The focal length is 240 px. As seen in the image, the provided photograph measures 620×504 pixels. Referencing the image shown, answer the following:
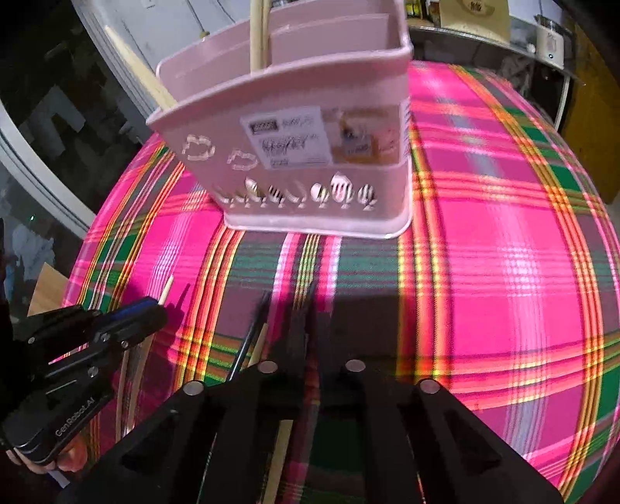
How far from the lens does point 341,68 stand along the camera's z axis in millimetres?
61

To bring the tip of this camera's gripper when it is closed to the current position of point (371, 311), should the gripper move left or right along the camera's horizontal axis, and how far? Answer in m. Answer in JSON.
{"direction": "right", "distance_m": 0.033}

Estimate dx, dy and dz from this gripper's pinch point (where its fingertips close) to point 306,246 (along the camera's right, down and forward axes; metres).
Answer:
(-0.003, -0.045, 0.028)

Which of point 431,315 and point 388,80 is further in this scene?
point 431,315

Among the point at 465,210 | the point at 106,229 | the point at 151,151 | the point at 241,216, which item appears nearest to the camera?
the point at 465,210

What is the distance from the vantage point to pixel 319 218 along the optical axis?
0.499 ft

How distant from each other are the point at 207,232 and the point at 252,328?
99 mm

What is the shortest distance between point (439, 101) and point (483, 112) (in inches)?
2.25

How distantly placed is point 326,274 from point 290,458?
0.11 meters

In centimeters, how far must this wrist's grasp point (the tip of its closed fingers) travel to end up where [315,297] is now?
1.8

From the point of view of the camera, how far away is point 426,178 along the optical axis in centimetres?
15.7

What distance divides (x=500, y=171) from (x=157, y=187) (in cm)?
39.2

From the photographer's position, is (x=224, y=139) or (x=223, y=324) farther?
(x=223, y=324)

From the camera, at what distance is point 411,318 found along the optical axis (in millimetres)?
116

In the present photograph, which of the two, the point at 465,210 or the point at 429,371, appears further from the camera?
the point at 465,210

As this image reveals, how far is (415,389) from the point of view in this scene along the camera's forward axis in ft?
0.22

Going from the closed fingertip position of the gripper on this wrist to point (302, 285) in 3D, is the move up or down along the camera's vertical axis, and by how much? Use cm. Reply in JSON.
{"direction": "up", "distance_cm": 2.1}

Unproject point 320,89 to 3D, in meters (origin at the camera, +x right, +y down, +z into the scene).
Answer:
(0.004, -0.063, 0.072)

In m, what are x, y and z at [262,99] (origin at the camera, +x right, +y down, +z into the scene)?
(-0.019, -0.065, 0.080)

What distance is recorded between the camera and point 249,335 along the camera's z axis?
137 millimetres

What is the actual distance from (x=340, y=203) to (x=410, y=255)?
0.05 meters

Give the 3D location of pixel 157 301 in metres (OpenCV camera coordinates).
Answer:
(-0.102, 0.028, 0.136)

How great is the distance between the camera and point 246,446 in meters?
0.04

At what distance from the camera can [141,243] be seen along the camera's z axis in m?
0.22

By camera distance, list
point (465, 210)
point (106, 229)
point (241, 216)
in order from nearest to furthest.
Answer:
point (465, 210), point (241, 216), point (106, 229)

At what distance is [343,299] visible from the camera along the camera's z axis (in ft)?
0.44

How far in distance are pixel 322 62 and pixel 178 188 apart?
0.25 metres
